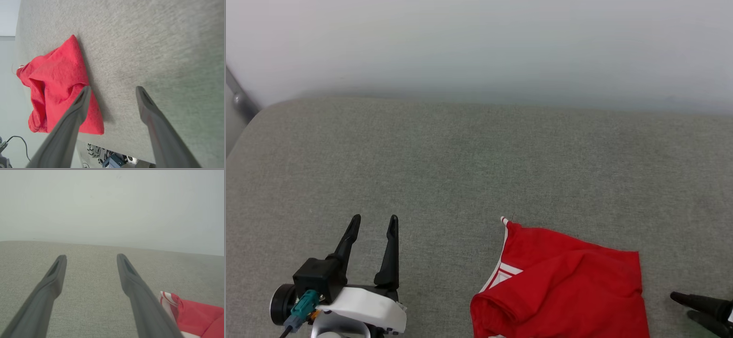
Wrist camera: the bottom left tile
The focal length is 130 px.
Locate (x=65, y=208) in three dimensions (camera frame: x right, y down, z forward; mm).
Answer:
(-223, -217, 570)

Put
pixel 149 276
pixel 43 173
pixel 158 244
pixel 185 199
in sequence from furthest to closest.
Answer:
pixel 158 244
pixel 185 199
pixel 43 173
pixel 149 276

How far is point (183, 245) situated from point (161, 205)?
0.286 m

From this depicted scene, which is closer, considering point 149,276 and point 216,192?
point 149,276

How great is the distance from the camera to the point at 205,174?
574 millimetres

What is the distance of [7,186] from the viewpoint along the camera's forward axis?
487 millimetres

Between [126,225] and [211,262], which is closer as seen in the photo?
[211,262]

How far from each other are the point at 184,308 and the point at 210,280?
23.4 centimetres

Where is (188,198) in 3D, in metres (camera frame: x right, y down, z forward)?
(0.361, -0.264, 0.624)

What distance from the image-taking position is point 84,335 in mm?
201

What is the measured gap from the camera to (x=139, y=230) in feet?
2.209

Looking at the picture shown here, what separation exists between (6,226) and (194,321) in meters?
0.803

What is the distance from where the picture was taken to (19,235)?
61.1 cm

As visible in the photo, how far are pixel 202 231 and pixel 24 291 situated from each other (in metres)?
0.849

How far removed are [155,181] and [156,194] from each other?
5.6cm

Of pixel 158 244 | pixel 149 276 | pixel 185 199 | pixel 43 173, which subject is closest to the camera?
pixel 149 276

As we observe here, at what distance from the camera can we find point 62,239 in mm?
644

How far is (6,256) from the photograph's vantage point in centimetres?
34.3

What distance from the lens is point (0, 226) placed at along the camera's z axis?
57.5cm

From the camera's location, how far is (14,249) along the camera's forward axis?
1.270ft

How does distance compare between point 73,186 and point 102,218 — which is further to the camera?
point 102,218

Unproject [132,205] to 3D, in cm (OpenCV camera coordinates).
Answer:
(9.4, -23.2, 60.3)

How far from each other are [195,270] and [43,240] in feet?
2.208
